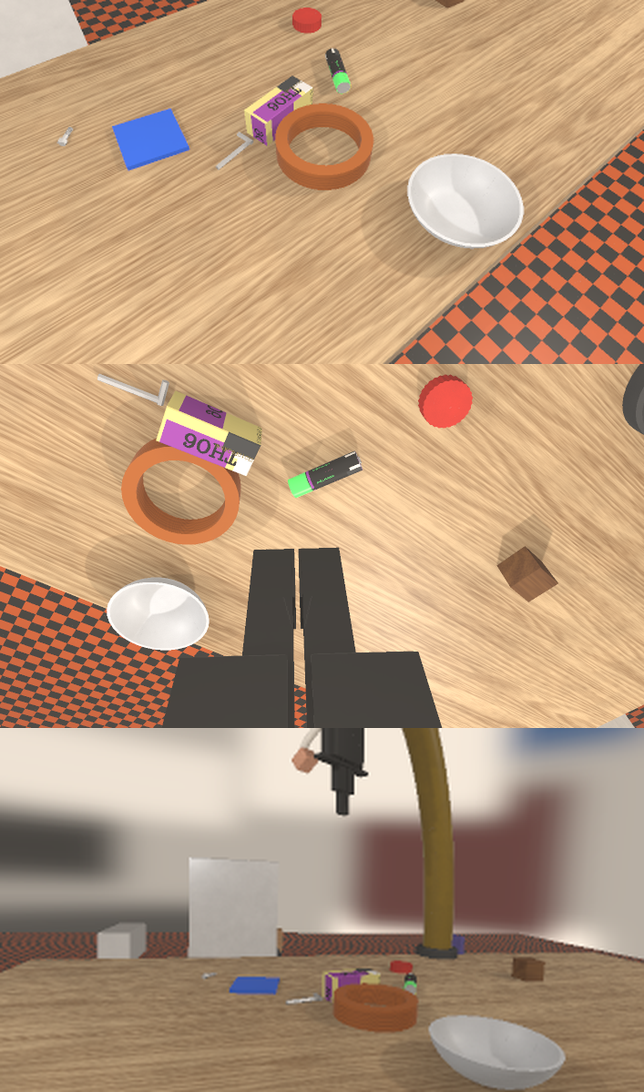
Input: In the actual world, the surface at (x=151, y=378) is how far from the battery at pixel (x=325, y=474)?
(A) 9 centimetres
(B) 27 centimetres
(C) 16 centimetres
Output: C
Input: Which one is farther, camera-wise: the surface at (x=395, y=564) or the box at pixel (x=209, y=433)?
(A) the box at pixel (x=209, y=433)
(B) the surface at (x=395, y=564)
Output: B
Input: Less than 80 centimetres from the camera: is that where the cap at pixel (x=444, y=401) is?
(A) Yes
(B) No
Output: A
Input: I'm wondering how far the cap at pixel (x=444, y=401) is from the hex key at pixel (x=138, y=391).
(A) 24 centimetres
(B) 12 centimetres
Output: A
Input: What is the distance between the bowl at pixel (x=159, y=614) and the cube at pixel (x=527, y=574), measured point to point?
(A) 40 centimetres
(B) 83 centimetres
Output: A
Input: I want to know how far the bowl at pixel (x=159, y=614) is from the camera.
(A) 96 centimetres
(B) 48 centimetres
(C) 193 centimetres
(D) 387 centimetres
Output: B
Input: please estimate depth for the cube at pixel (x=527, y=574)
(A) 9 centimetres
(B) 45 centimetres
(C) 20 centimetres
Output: B
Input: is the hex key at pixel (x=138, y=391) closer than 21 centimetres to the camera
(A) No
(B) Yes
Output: A
